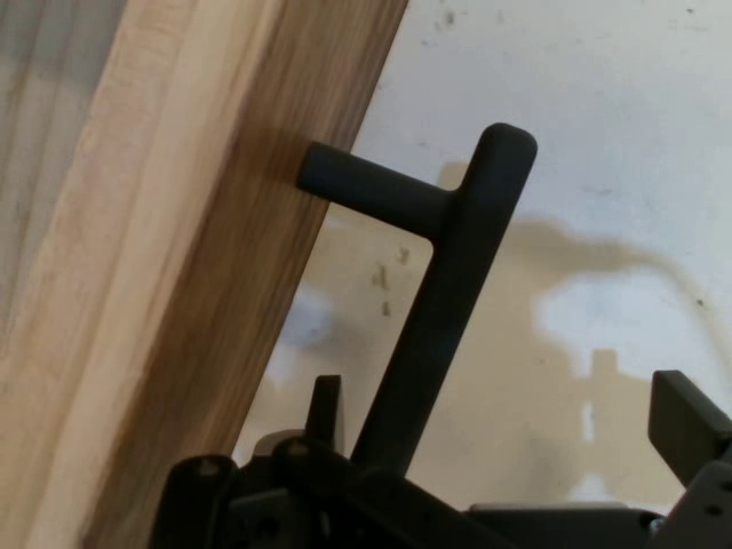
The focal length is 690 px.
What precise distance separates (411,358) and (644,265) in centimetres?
11.1

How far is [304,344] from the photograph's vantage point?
0.25m

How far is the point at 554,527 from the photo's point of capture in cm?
10.9

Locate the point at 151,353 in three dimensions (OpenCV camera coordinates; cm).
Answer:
(-3.8, 1.4, 12.4)

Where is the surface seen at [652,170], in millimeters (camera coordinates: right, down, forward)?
(96, -35, 235)

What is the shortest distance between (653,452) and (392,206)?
0.14m

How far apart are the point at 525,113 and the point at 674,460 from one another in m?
0.13

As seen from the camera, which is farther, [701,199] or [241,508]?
[701,199]

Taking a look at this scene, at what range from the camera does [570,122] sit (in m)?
0.24

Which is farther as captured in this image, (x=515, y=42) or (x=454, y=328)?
(x=515, y=42)

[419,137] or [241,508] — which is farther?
[419,137]

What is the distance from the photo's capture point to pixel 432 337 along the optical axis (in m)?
0.17

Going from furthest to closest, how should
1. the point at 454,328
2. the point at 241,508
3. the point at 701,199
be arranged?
1. the point at 701,199
2. the point at 454,328
3. the point at 241,508

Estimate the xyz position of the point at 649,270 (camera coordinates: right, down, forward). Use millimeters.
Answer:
(95, -1, 235)

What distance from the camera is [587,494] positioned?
23.8 centimetres

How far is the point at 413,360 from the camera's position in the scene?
0.17m

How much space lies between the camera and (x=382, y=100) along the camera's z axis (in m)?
0.25

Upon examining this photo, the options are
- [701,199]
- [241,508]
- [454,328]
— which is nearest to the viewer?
[241,508]

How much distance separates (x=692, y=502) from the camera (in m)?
0.11

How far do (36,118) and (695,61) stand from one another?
0.779ft

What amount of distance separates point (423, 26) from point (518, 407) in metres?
0.14

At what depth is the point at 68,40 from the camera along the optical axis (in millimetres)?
261

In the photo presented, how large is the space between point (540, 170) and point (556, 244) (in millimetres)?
26
